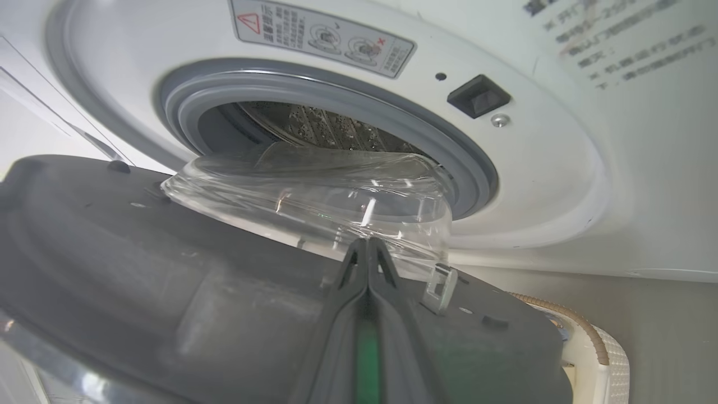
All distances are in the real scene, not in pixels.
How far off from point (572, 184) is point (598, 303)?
0.32m

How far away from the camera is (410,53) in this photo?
0.12 meters

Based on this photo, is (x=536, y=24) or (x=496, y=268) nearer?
(x=536, y=24)

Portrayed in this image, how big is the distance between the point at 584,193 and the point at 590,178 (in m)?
0.03

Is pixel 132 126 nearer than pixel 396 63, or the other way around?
pixel 396 63

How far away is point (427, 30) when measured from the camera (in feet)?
0.34

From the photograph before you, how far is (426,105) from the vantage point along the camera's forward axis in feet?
0.50

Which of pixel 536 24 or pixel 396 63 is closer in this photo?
pixel 536 24

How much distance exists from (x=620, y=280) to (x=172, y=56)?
1.936 feet

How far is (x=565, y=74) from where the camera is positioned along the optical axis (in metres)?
0.09

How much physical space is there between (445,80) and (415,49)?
0.02 metres

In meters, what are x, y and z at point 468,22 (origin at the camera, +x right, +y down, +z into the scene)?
(0.033, -0.053, 0.080)

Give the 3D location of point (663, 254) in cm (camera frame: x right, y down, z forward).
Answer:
(30.5, 5.2, 26.0)

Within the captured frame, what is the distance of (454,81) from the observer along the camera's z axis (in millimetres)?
129

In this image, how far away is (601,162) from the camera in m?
0.15

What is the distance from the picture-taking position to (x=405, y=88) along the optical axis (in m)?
0.14

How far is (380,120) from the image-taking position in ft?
0.56

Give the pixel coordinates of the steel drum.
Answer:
(314, 120)
